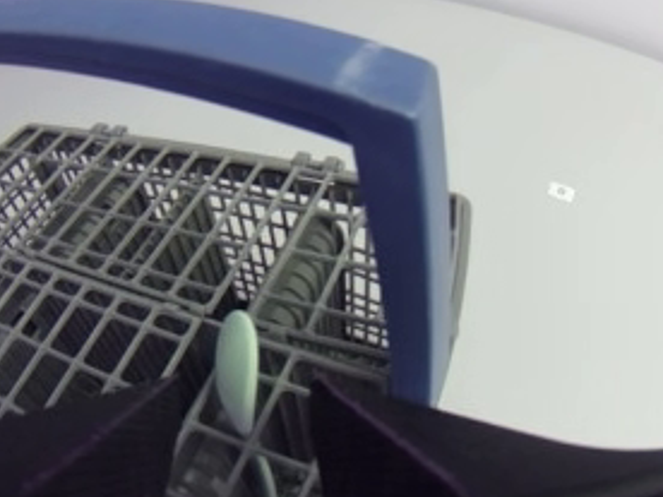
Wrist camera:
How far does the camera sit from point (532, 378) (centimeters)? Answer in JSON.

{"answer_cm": 26.6}

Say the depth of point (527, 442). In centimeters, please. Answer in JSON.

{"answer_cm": 6.3}

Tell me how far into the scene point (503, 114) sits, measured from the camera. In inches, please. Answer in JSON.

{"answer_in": 16.4}

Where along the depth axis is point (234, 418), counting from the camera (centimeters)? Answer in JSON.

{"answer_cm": 12.3}

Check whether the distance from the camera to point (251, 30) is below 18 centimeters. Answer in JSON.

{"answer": true}

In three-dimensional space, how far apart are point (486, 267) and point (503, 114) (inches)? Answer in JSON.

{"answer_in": 6.3}

